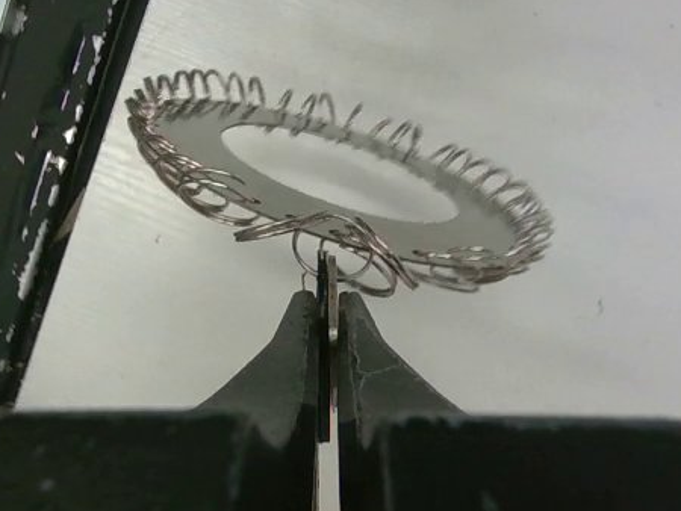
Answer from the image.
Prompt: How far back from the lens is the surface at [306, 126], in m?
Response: 0.318 m

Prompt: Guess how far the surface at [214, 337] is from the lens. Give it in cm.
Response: 34.2 cm

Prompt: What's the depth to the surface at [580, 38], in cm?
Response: 32.2 cm

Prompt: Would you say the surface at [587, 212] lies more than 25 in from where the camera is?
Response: No

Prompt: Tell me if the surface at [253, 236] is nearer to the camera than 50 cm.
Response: Yes

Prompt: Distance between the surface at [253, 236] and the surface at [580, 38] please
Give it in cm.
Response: 21.2 cm

